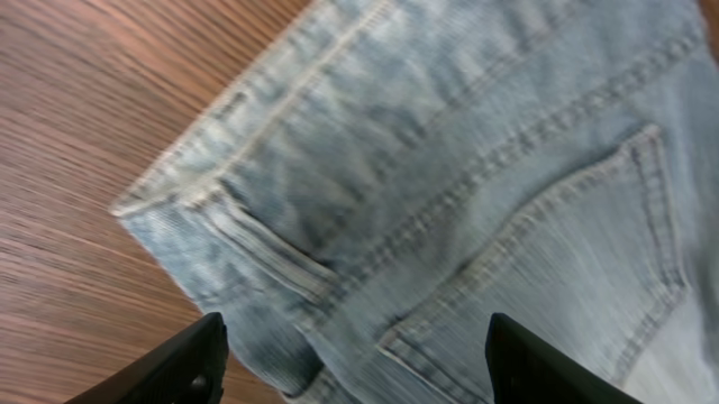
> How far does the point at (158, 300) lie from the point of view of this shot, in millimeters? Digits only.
135
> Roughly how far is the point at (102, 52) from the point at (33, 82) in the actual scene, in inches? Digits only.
0.8
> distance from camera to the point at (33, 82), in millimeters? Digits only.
105
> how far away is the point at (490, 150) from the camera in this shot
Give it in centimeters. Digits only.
13.1
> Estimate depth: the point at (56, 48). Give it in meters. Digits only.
0.104
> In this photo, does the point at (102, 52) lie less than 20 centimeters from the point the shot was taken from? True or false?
True.
